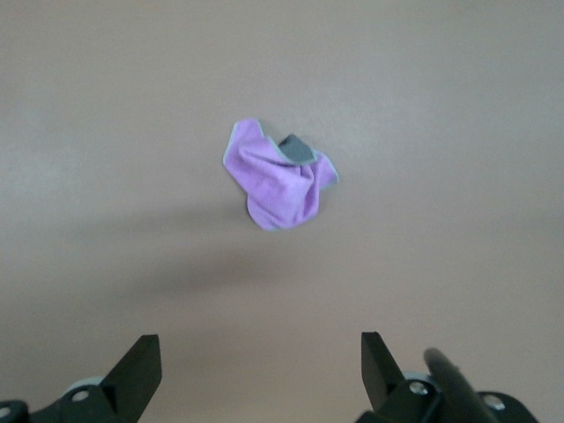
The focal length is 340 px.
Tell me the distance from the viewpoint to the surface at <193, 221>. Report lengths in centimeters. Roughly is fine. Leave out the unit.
54

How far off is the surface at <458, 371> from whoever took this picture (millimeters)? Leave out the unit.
576

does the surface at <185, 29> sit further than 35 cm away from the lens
yes

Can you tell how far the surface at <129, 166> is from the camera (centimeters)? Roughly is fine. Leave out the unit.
52

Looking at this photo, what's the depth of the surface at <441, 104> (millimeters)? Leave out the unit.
517

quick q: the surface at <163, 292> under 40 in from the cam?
yes

